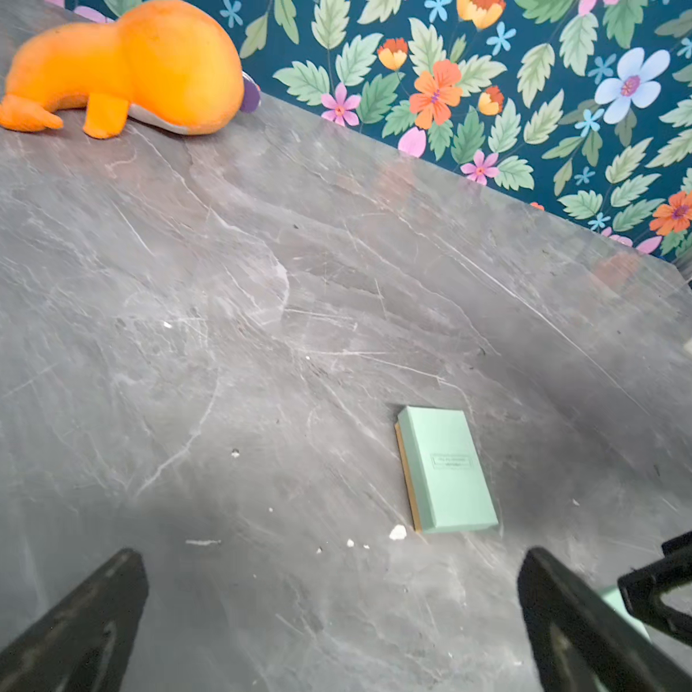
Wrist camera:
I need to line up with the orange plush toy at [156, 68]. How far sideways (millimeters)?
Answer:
Just about 163 millimeters to the left.
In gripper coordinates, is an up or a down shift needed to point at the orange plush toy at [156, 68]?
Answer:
Go up.
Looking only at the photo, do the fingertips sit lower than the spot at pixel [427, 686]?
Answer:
No.
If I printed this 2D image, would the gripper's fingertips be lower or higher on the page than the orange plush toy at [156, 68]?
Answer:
In the 2D image, the gripper's fingertips appear lower than the orange plush toy at [156, 68].
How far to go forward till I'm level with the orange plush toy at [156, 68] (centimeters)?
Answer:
The orange plush toy at [156, 68]: 35.3 centimeters.
